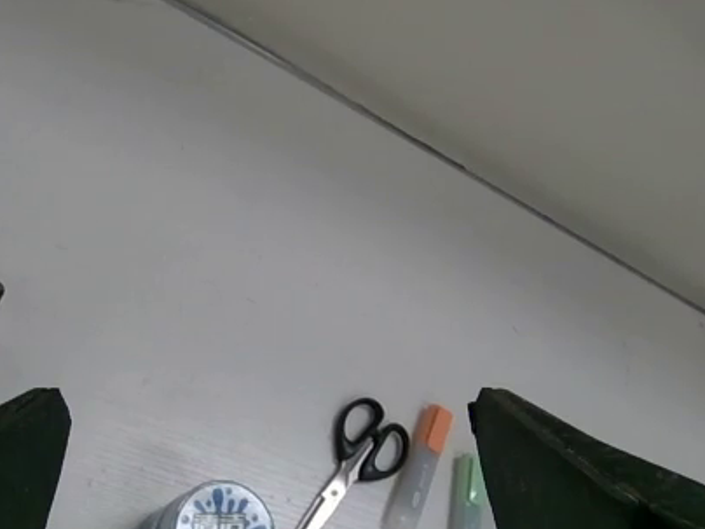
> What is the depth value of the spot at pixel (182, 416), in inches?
Looks like 18.0 in.
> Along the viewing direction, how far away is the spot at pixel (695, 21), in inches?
I'd estimate 25.4 in.
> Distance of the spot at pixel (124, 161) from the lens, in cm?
I'd estimate 53.7 cm.
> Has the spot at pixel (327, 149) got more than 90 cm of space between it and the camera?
No.
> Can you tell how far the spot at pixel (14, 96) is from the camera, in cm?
Estimated at 51.3 cm.
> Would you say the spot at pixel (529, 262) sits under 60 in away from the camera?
Yes.
